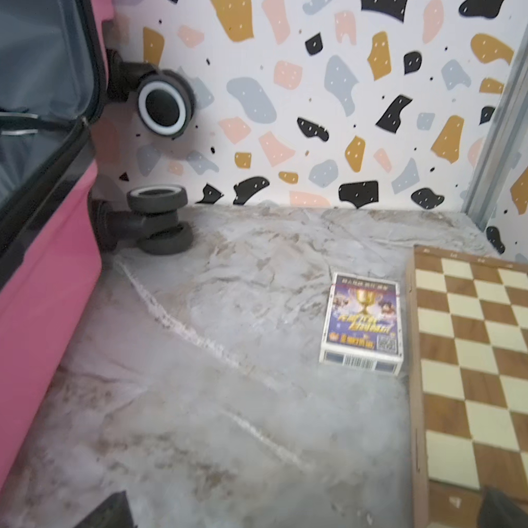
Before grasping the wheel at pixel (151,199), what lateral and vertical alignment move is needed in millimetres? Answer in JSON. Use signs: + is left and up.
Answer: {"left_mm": 140, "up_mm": 30}
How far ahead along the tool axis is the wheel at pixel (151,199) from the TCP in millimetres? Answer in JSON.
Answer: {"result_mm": 258}
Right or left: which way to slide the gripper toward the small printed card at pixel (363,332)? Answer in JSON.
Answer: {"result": "right"}
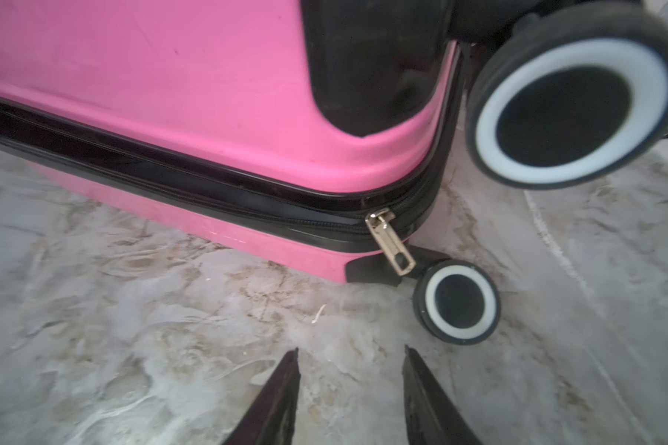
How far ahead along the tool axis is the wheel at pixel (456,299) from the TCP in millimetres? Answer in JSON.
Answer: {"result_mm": 74}
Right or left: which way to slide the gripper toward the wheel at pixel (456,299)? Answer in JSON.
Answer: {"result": "right"}
